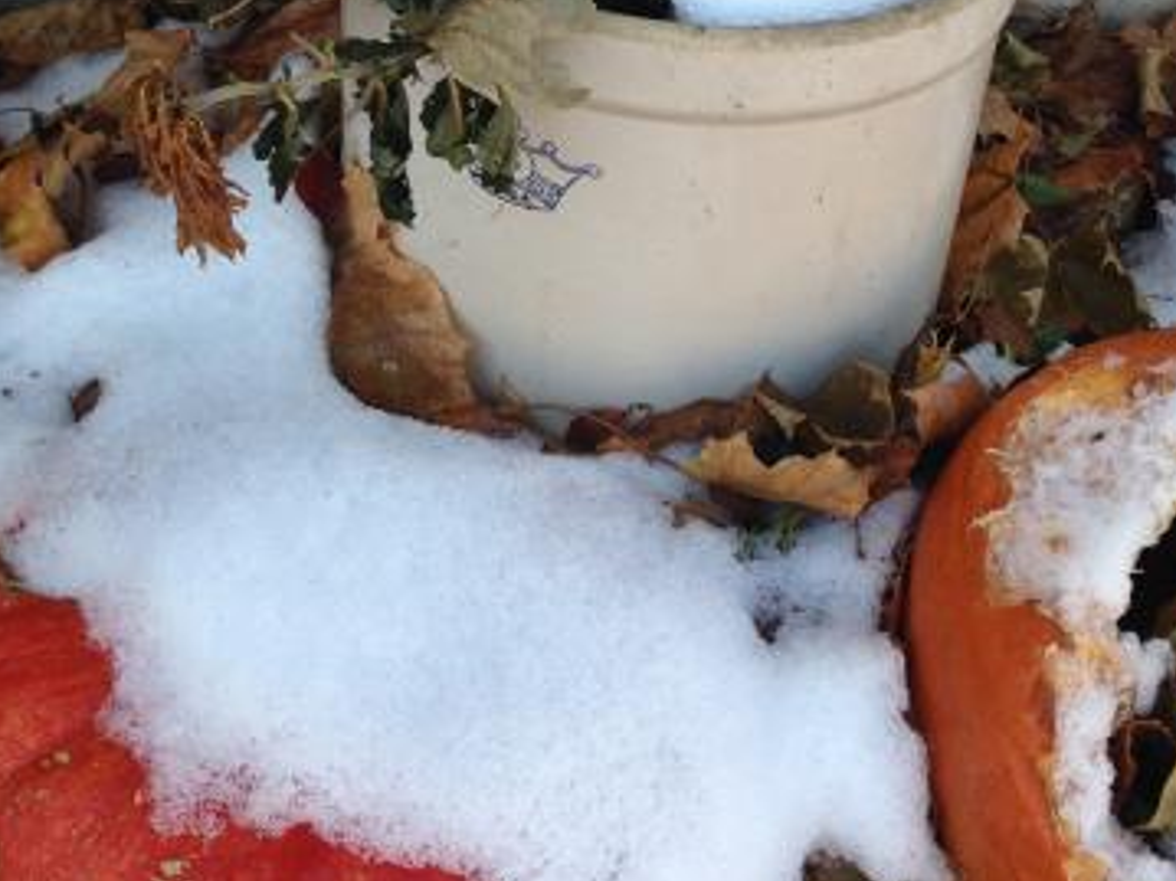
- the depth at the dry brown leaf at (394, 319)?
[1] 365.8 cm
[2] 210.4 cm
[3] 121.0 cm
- [3]
